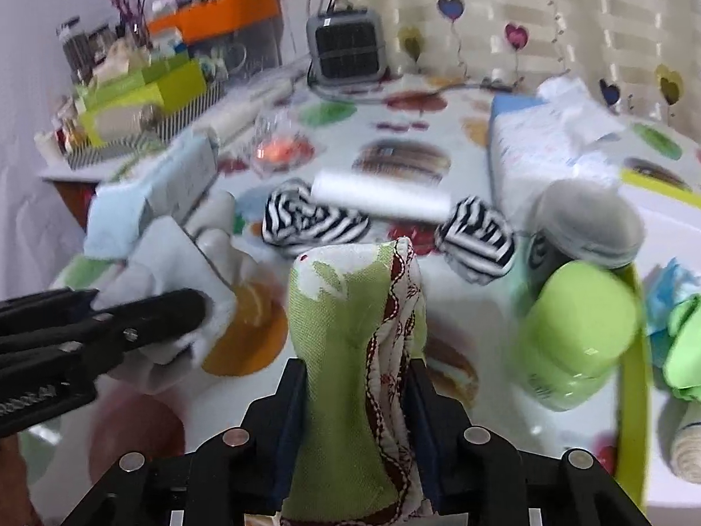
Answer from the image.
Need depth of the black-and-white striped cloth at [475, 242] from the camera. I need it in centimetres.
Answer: About 20.9 cm from the camera.
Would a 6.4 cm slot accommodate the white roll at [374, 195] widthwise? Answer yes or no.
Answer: yes
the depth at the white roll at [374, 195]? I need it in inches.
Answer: Estimated at 9.5 in.
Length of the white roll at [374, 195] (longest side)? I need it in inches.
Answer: It comes to about 3.9 in.
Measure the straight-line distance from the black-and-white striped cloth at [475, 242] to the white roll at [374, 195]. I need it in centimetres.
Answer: approx 7.7 cm
